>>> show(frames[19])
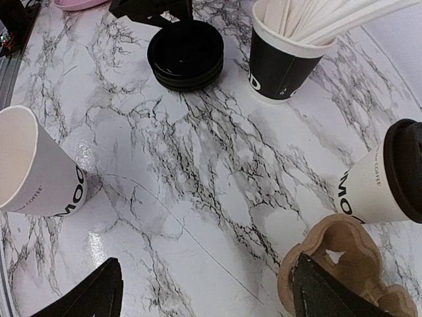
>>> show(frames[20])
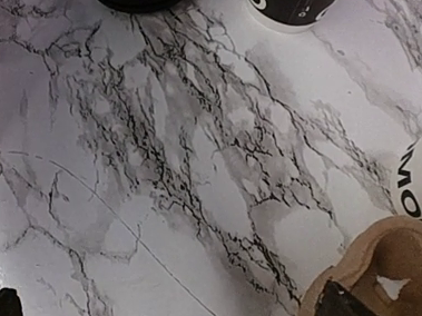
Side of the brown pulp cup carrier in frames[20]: right.
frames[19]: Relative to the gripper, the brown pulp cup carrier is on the right.
